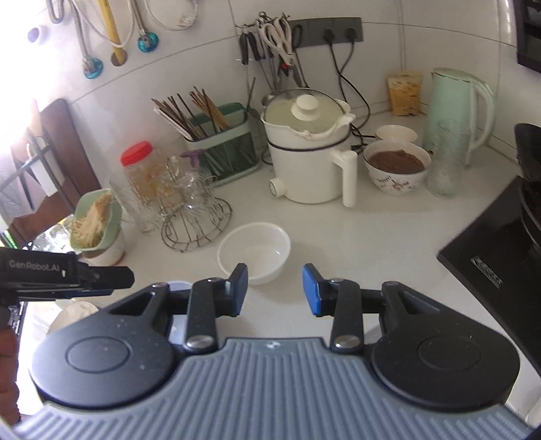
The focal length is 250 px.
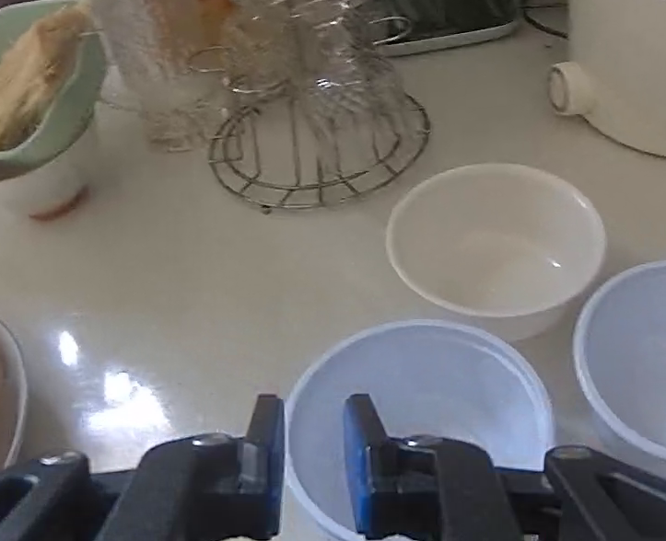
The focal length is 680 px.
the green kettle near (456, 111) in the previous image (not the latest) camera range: 43.4 cm
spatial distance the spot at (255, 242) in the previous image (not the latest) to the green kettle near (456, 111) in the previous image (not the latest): 53.7 cm
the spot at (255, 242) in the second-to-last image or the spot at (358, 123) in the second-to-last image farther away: The spot at (358, 123) in the second-to-last image
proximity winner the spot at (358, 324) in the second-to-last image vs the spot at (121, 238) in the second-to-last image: The spot at (358, 324) in the second-to-last image
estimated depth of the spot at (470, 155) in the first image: 48.7 cm
